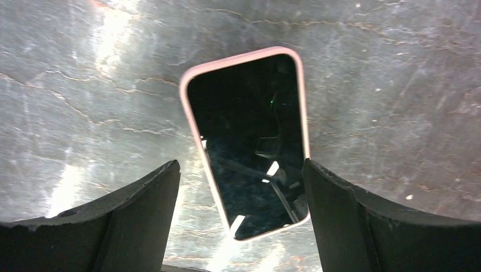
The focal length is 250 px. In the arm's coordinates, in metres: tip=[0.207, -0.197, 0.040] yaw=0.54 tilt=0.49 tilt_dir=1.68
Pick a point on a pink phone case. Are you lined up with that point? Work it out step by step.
Pink phone case: at (232, 60)
Spot straight below the gripper: (234, 149)
Gap right in the image ~ 0.000 m
Gap up in the image ~ 0.059 m
Image right, in the arm's axes = (cos(yaw), sin(yaw)) = (cos(0.54), sin(0.54)) = (0.858, 0.514)
Image up, in the arm's axes = (-sin(yaw), cos(yaw)) = (-0.514, 0.858)
Move = gap right * image right + gap up * image up = 0.000 * (0.858, 0.514) + 0.059 * (-0.514, 0.858) = (-0.030, 0.051) m
New position = tip + move = (0.207, -0.197) + (-0.030, 0.051) = (0.177, -0.146) m
Length of the move = sqrt((-0.030)**2 + 0.051**2) = 0.059 m
Lined up (within 0.02 m)? 0.059 >= 0.02, so no
